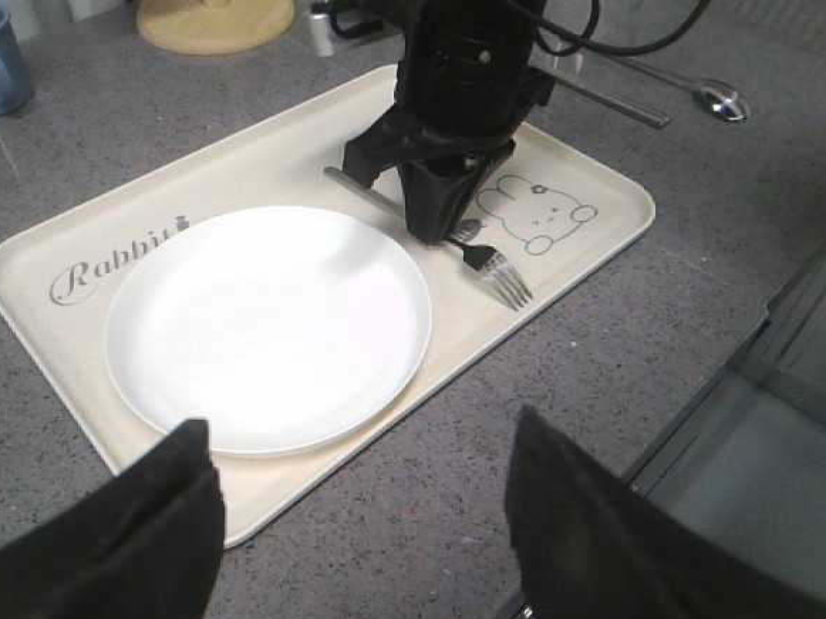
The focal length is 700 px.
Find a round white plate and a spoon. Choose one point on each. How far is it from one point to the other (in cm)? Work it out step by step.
Round white plate: pixel (275, 323), depth ≈ 41.1 cm
Spoon: pixel (720, 98), depth ≈ 55.7 cm
Offset in the image plane ≈ 37.6 cm
Depth offset = 55.7 - 41.1 = 14.6 cm
Total distance = √(offset in the image plane² + depth offset²) = √(37.6² + 14.6²) = 40.3 cm
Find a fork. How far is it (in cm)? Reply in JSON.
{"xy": [495, 269], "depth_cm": 42.3}
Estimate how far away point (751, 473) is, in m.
1.208
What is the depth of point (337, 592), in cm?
31.1
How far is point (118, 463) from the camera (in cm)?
34.9
